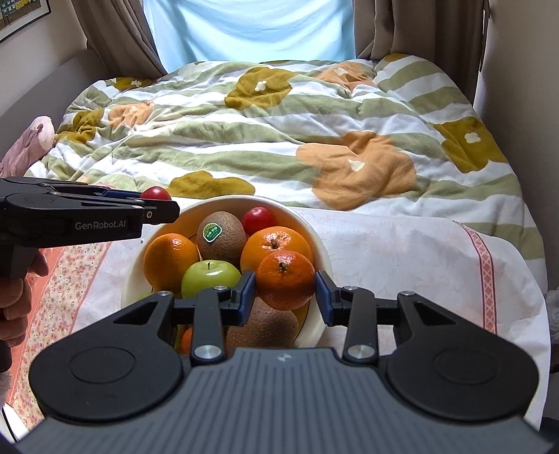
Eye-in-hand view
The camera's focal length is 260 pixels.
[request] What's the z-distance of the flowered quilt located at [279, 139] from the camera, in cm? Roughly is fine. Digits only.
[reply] 68
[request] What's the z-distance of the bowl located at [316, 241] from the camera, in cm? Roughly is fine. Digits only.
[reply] 22
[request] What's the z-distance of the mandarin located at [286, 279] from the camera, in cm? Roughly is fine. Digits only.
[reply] 13
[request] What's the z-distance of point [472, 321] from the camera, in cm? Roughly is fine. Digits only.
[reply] 18
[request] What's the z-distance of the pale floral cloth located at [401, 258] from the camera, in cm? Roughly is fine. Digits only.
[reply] 24
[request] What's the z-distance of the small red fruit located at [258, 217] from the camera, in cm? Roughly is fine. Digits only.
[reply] 25
